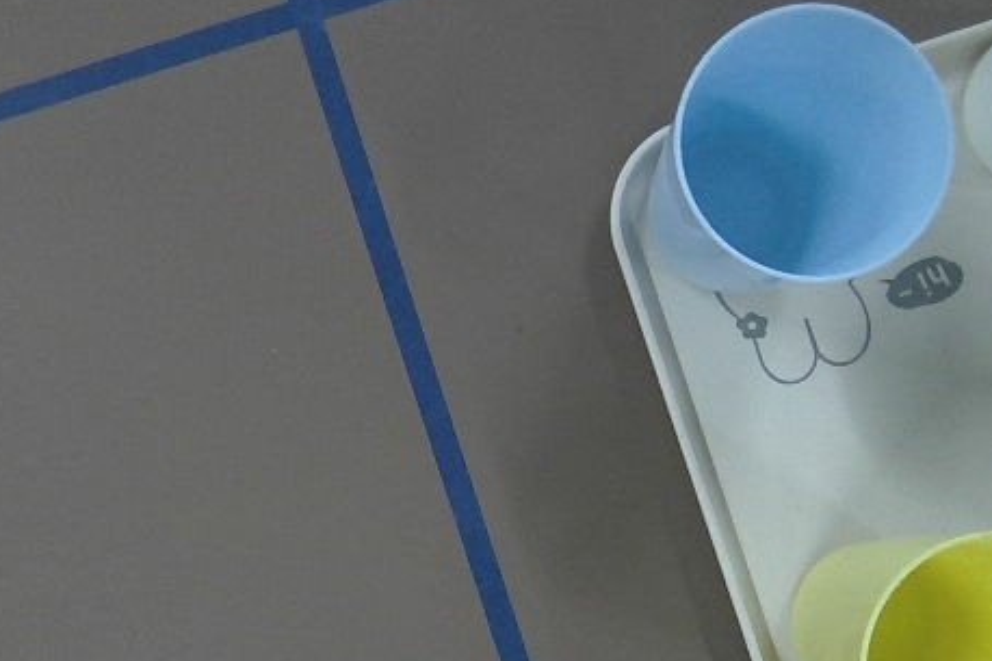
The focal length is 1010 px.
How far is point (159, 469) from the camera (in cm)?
35.5
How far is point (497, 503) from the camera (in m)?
0.357
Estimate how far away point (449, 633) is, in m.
0.356
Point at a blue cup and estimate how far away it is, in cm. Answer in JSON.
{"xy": [808, 144], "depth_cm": 33.7}
